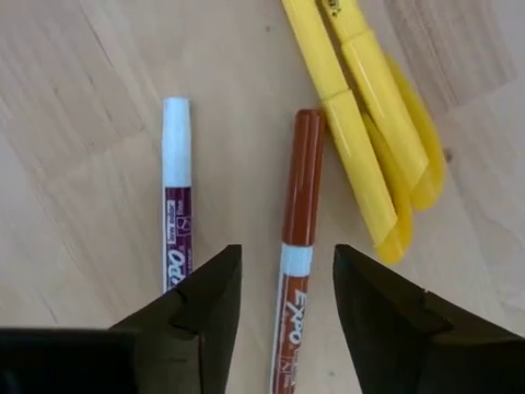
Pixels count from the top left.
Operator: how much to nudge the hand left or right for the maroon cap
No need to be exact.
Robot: 5 mm right.
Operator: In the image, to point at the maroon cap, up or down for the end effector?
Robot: Up.
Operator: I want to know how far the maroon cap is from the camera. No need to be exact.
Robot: 117 mm.
